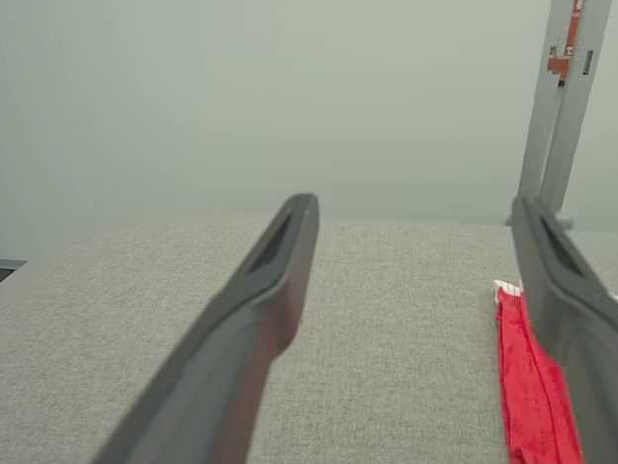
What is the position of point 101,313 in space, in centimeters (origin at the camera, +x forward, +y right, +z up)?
(37.5, -14.4, -5.6)

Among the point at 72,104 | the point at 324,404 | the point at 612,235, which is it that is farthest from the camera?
the point at 72,104

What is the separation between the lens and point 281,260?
0.291 feet

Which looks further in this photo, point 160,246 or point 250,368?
point 160,246

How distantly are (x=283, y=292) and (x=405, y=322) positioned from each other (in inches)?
10.37

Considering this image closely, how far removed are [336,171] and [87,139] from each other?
0.40 metres

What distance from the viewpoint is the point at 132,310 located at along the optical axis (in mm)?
373

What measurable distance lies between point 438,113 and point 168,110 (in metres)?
0.41

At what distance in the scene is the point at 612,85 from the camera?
0.61 metres

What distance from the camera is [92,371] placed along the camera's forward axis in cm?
32.6

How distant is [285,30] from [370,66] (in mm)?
128

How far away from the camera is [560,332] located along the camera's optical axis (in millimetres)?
78

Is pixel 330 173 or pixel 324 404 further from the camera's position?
pixel 330 173

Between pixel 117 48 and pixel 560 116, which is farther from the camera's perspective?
pixel 117 48

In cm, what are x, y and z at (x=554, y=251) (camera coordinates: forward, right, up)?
(8.7, 4.6, -0.4)

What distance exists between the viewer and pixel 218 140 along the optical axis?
30.56 inches

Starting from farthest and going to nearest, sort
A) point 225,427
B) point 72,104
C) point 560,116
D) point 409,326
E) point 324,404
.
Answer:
point 72,104 → point 560,116 → point 409,326 → point 324,404 → point 225,427

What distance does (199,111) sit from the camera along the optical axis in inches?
29.75

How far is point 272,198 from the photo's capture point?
0.81m

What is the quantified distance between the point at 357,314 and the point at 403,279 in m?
0.06

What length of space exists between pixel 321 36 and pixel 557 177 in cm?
41.7

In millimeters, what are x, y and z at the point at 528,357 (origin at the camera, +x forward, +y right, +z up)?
(283, 132, -77)

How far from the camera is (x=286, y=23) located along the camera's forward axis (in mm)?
662
